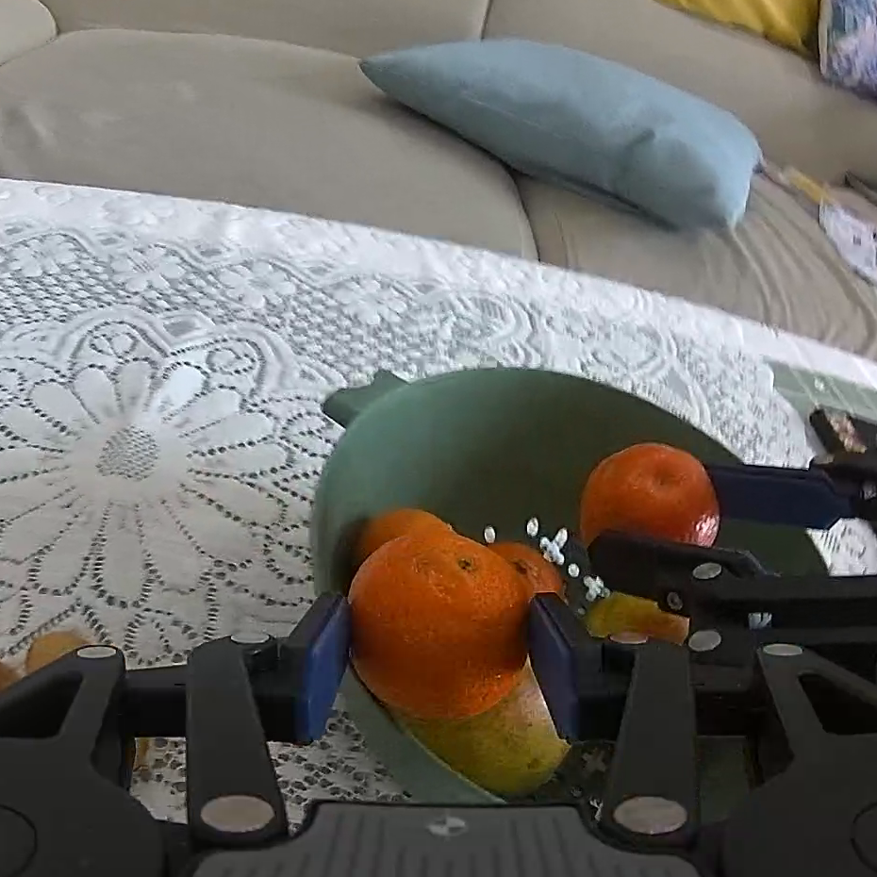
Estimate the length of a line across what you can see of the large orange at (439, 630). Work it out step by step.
Physical size ≈ 4.0 cm
Edge pixels: (436, 533), (443, 717)
Apparent size = √((443 − 436)² + (717 − 533)²) = 184 px
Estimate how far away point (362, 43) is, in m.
1.040
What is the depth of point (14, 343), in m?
0.334
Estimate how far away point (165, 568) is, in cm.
26.5
